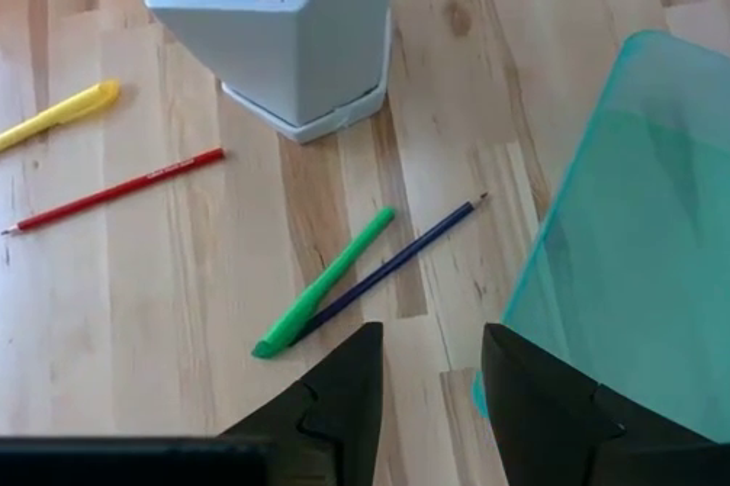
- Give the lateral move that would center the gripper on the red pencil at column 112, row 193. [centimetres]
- left 22.4 centimetres
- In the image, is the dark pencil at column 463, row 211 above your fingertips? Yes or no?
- yes
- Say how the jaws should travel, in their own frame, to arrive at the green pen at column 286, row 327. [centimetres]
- left 8.6 centimetres, down 9.1 centimetres and forward 18.5 centimetres
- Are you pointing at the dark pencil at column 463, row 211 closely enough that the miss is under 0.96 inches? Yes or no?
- no
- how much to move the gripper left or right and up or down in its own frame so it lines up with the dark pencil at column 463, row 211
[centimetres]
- right 3.5 centimetres and down 2.2 centimetres
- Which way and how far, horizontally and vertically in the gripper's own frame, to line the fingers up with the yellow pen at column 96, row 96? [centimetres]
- left 24.6 centimetres and up 5.5 centimetres
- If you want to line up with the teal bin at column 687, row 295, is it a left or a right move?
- right
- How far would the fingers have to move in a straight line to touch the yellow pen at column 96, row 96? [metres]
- 0.382 metres
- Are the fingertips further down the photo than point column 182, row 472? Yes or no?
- no
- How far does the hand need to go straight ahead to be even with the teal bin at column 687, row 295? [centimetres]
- 19.4 centimetres
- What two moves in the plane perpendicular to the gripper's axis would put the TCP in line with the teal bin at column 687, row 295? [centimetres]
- right 18.5 centimetres and down 7.1 centimetres
